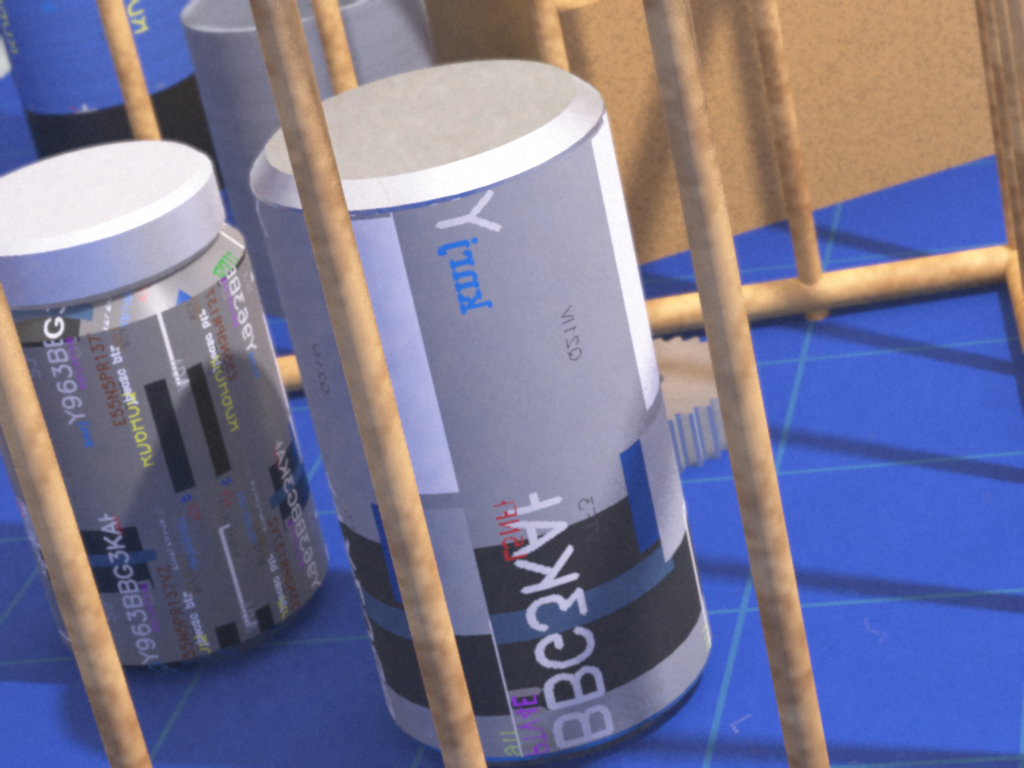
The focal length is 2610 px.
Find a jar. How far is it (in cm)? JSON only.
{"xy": [159, 403], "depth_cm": 52.9}
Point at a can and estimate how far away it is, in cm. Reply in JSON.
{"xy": [503, 403], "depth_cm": 46.2}
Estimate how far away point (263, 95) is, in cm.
69.6
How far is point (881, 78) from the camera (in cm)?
71.4
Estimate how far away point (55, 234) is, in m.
0.517
